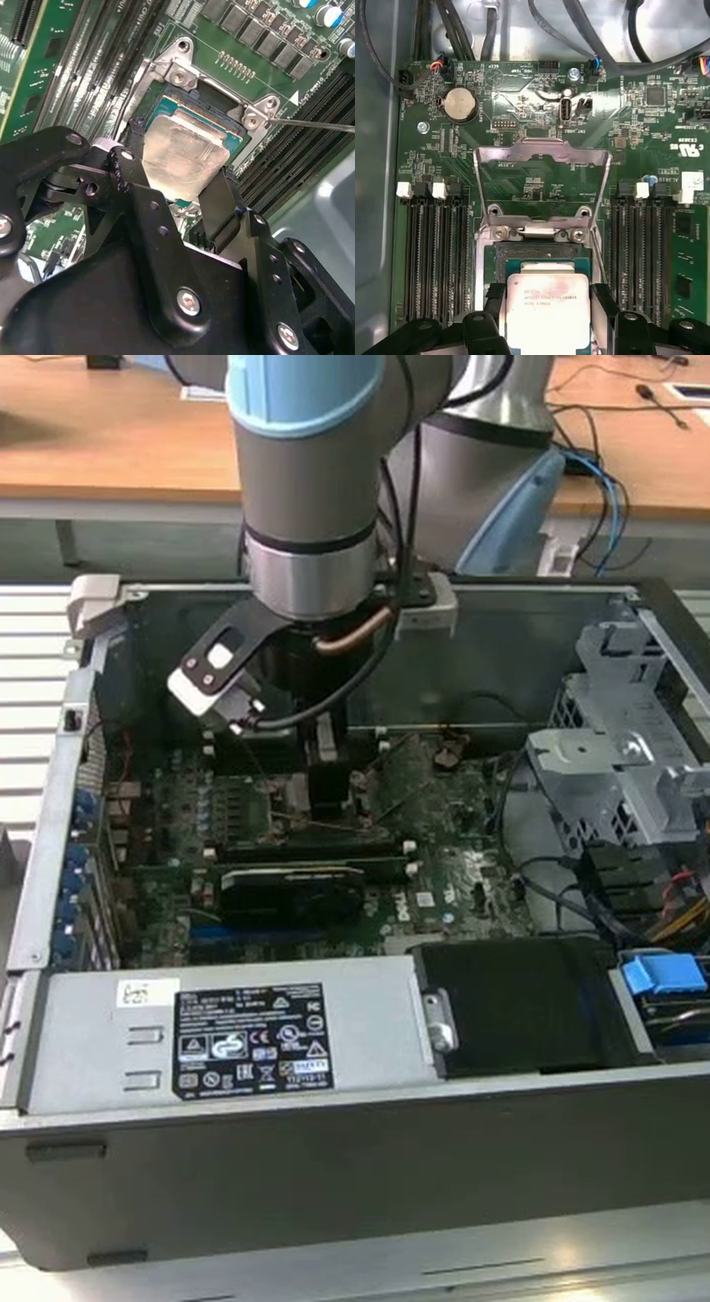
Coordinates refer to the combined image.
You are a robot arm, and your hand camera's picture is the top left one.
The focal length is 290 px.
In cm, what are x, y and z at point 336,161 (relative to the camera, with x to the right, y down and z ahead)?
(9.6, -1.0, 18.3)

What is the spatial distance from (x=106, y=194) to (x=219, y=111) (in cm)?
8.3

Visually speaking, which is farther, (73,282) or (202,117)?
(202,117)

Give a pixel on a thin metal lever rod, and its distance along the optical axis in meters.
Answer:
(337,127), 0.123 meters

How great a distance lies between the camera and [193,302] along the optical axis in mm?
63

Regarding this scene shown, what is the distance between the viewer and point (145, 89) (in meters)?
0.151

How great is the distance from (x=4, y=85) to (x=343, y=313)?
176mm

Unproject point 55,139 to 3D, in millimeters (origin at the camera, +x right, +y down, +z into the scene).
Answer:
(-41, -13, 96)

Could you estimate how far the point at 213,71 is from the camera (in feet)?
0.486

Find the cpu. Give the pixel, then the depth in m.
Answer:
(182,155), 0.144 m

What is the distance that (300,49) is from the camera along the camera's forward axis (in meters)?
0.144

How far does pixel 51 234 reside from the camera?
0.688 ft

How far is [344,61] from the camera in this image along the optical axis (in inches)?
5.87

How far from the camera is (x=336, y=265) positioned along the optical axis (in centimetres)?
16.1

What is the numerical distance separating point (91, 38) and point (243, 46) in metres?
0.073

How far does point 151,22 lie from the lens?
0.134m

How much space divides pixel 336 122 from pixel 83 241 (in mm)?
183

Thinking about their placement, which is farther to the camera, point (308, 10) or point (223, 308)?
point (308, 10)

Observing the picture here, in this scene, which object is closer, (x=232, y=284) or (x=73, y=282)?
(x=73, y=282)
